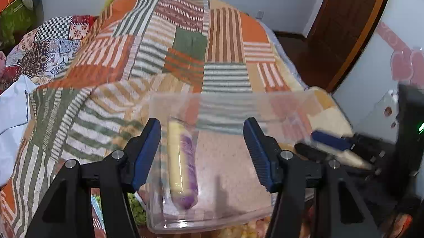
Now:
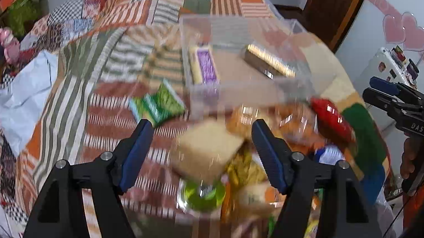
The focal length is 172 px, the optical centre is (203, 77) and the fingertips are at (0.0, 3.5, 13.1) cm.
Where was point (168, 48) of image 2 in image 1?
[140, 125]
